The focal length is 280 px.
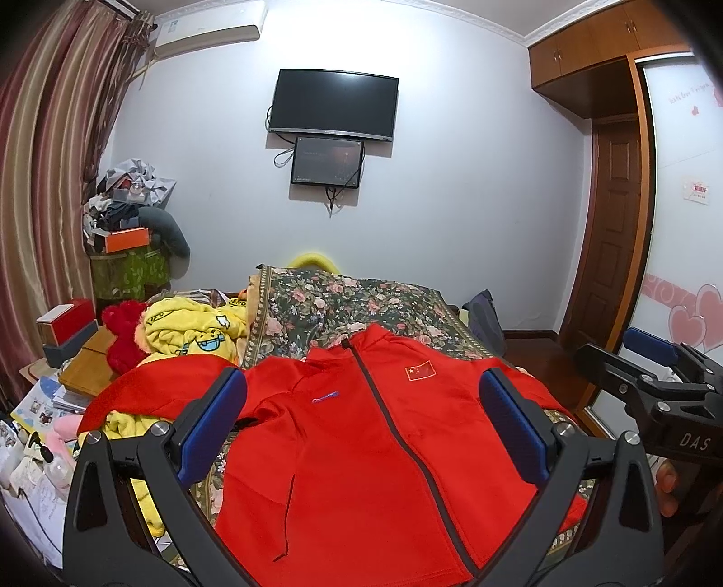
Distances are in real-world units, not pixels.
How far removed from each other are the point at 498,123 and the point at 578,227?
1.146 metres

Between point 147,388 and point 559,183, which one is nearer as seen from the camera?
point 147,388

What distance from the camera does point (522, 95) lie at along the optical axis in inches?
56.13

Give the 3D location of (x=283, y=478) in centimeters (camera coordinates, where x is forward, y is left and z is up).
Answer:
(31.2, 11.0, -26.2)

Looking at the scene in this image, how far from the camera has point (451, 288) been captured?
1.856 metres

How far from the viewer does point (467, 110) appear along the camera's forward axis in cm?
146.0

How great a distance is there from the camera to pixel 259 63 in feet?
4.016

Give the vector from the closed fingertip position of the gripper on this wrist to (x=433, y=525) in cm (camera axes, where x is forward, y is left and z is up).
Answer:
(7.6, -7.5, -21.0)

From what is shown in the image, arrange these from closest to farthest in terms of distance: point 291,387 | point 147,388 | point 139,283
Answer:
point 147,388 → point 291,387 → point 139,283

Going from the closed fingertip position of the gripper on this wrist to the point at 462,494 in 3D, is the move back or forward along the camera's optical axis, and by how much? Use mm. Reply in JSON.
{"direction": "forward", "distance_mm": 113}

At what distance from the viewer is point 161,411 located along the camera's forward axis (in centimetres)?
35.7

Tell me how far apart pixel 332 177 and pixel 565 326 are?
2208 millimetres

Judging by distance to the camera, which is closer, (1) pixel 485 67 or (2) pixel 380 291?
(2) pixel 380 291

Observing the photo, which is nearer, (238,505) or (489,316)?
(238,505)

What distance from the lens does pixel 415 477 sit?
0.276m

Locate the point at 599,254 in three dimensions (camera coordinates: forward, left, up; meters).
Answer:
(1.573, -1.867, 0.286)

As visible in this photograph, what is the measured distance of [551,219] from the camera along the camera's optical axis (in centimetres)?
176.3

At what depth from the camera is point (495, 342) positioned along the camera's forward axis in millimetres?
1654

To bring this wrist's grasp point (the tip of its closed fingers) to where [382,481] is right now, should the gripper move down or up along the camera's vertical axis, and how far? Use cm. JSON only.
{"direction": "down", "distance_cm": 19.4}

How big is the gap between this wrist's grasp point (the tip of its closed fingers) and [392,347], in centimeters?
53.3

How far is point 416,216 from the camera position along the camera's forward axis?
166.9 cm

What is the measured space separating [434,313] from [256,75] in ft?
5.653

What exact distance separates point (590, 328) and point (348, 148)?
2184mm

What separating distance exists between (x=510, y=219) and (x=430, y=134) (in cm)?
81.8

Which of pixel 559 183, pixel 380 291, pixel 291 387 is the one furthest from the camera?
pixel 559 183

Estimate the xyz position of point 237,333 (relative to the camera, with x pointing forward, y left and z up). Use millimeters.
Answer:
(681, 333, -111)

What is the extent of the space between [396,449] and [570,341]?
2.309m
